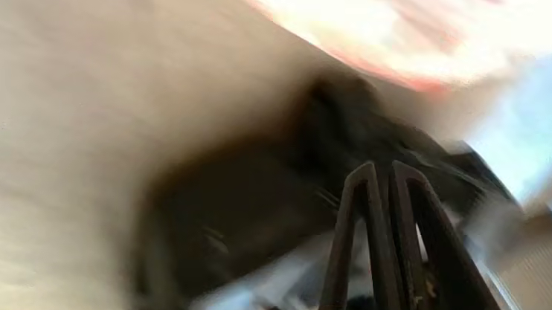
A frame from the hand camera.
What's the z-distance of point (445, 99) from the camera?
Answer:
0.75 m.
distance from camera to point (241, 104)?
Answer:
0.62 m.
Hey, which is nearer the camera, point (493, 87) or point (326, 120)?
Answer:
Point (326, 120).
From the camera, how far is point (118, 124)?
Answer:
0.59 m.
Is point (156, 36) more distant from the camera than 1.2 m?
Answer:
No.
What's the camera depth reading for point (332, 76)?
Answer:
0.63 m.
